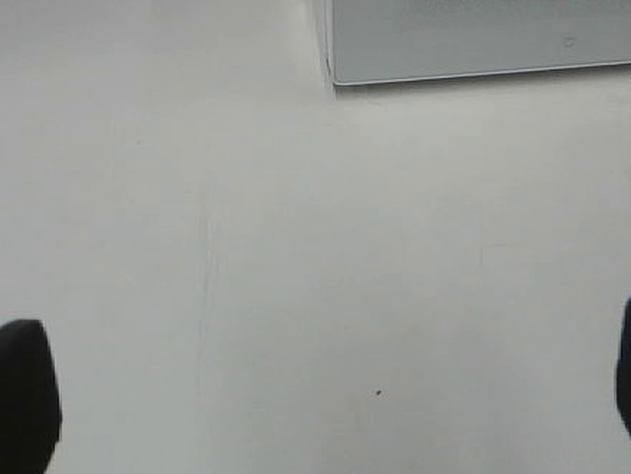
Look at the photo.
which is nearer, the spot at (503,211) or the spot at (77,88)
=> The spot at (503,211)
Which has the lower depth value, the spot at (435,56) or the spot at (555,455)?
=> The spot at (555,455)
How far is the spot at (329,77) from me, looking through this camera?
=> About 55.2 cm
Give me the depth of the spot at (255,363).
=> About 40.6 cm
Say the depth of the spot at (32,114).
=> About 54.1 cm
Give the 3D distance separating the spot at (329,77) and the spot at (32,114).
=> About 22.6 cm
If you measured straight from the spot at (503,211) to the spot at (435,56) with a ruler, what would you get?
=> About 12.9 cm
